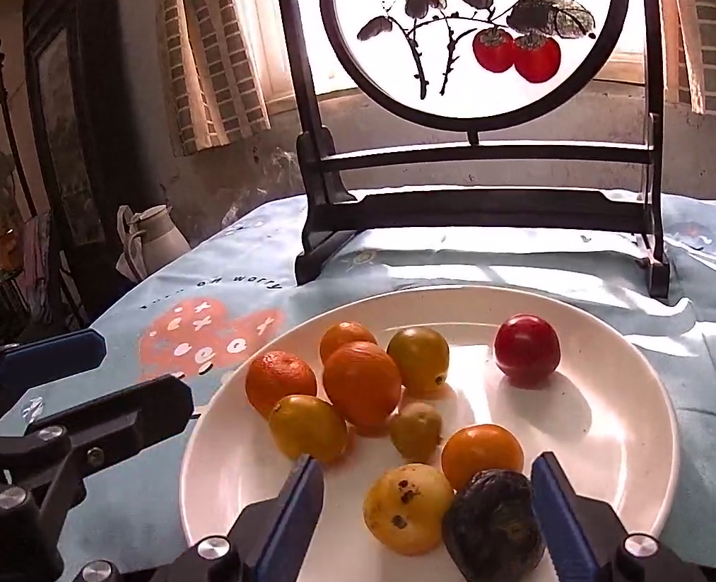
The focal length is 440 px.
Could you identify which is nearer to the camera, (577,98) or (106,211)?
(577,98)

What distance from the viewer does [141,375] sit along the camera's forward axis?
0.347 metres

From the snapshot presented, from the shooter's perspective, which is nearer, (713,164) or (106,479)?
(106,479)

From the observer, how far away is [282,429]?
0.211m

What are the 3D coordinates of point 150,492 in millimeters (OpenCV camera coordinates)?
(-141, 122, 237)

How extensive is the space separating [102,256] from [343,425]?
162.5cm

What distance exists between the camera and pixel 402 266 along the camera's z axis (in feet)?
1.340

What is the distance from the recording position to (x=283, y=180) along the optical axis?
112.4 centimetres

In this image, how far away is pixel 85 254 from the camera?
1557mm

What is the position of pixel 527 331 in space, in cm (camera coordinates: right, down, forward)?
(9.5, 2.2, 23.1)

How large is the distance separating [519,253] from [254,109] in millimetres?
943

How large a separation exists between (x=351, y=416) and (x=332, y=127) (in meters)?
1.025

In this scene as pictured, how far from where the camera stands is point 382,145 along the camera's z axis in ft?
3.551

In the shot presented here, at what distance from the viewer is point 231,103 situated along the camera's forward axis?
1.087 metres

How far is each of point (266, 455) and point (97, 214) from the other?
153.6 cm

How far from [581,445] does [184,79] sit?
1159mm

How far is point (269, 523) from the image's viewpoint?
85mm

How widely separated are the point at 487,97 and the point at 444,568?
1.197 feet

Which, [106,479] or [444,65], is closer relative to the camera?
[106,479]

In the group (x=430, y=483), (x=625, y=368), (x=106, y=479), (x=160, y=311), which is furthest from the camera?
(x=160, y=311)

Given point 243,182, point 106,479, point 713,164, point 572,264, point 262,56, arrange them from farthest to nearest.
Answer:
point 243,182
point 262,56
point 713,164
point 572,264
point 106,479

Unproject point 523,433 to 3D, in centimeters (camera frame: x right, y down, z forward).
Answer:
(8.6, 7.5, 20.8)

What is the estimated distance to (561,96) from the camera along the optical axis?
31.0cm
